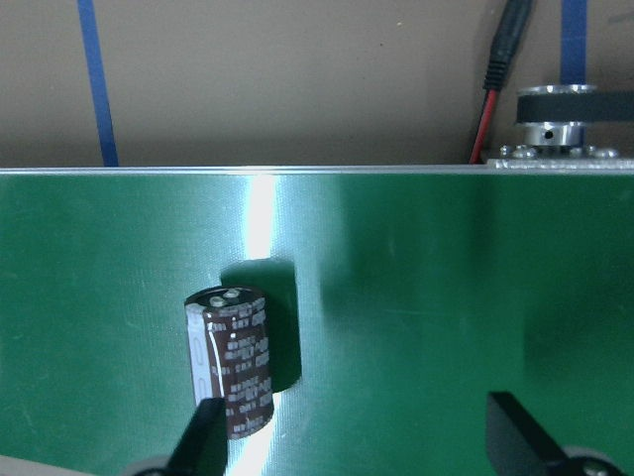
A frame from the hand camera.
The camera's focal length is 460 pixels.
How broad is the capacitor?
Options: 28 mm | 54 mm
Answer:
28 mm
